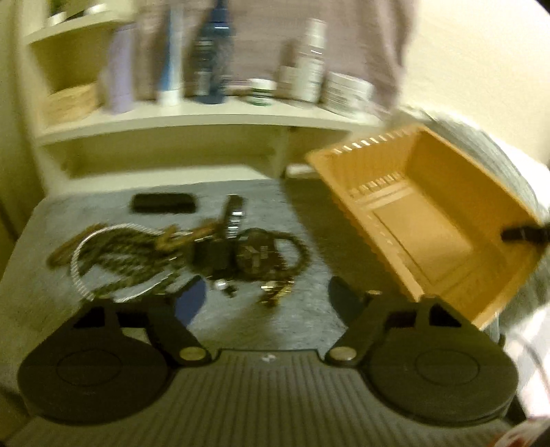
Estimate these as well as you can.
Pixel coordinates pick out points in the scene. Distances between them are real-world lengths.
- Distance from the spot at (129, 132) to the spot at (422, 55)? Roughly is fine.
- 57 centimeters
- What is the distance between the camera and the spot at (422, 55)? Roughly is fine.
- 38 centimeters
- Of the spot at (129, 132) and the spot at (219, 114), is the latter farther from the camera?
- No
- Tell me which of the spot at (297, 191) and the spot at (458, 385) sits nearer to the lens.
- The spot at (458, 385)
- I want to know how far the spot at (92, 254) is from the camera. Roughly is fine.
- 19 centimeters
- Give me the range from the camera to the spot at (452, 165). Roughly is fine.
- 28 centimeters
